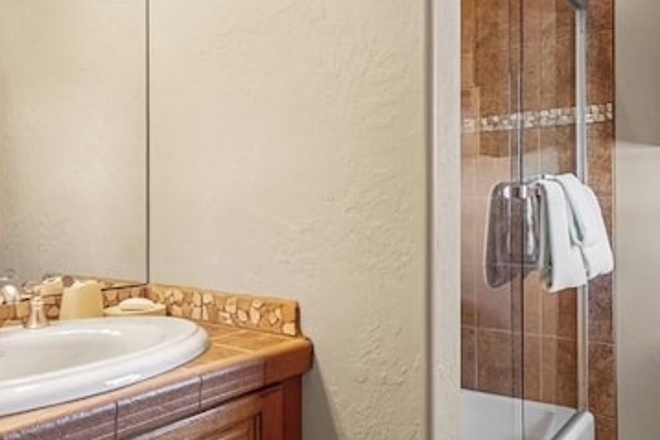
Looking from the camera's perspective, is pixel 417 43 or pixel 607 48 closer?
pixel 417 43

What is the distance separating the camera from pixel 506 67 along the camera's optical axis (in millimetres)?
1802

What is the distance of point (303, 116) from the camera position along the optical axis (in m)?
1.16

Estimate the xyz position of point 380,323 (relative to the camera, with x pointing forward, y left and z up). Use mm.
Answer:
(1088, -94, -186)

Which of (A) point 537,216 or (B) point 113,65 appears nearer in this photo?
(B) point 113,65

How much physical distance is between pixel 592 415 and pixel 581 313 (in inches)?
15.5

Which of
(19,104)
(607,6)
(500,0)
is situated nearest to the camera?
(19,104)

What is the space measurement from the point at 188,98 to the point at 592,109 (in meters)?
1.65

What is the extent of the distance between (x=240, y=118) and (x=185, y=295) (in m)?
0.42

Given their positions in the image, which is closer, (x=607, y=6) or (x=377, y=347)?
(x=377, y=347)

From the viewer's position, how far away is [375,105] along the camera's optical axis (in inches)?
42.6

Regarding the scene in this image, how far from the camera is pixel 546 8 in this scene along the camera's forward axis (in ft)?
6.61

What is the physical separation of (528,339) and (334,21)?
1363 millimetres

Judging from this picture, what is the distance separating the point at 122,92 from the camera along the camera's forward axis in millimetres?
1425

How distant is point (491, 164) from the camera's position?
173 cm

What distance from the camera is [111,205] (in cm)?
144

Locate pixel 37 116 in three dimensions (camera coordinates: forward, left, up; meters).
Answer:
(1.36, 0.64, 0.23)

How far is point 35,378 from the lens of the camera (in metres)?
0.80

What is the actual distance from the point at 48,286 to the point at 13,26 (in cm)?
56

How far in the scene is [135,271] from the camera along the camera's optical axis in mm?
1432

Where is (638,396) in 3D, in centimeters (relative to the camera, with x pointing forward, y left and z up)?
(223, -117, -67)

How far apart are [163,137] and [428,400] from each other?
82cm

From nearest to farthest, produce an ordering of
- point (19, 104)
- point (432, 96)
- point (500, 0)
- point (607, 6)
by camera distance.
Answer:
point (432, 96), point (19, 104), point (500, 0), point (607, 6)
